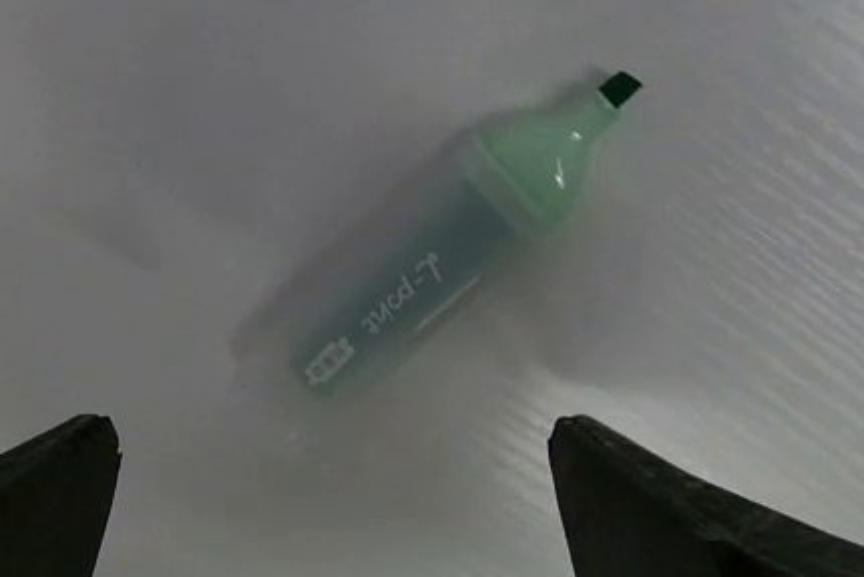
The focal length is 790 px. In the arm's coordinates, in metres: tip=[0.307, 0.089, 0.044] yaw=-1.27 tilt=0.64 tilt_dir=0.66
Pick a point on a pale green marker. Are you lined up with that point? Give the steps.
Pale green marker: at (521, 171)
Where the gripper would land if lowered straight down: (363, 382)
Error right in the picture ≈ 0.032 m
Error up in the picture ≈ 0.047 m
Picture right, in the arm's axes = (cos(yaw), sin(yaw)) = (cos(-1.27), sin(-1.27)) = (0.296, -0.955)
Picture up, in the arm's axes = (-sin(yaw), cos(yaw)) = (0.955, 0.296)
Move = error right * picture right + error up * picture up = 0.032 * (0.296, -0.955) + 0.047 * (0.955, 0.296) = (0.054, -0.017) m
New position = tip + move = (0.307, 0.089) + (0.054, -0.017) = (0.361, 0.072) m
Distance to move = sqrt(0.054^2 + (-0.017)^2) = 0.057 m
Lined up (within 0.02 m)? 0.057 >= 0.02, so no
